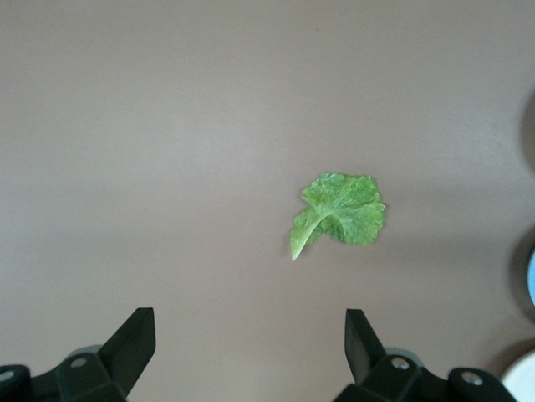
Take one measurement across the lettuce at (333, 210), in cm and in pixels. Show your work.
Actual size: about 13.8 cm
Opposite edges: (294, 219), (380, 200)
Size in pixels = sqrt((380 - 294)^2 + (219 - 200)^2) = 88 px
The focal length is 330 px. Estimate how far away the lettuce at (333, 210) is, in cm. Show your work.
Distance from the camera = focal length * actual size / size in pixels = 330 * 13.8 / 88 = 51.8 cm
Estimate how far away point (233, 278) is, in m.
0.563
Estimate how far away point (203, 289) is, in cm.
57.4
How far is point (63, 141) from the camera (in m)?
0.583
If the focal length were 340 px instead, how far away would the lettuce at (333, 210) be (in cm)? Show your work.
Distance from the camera = focal length * actual size / size in pixels = 340 * 13.8 / 88 = 53.3 cm
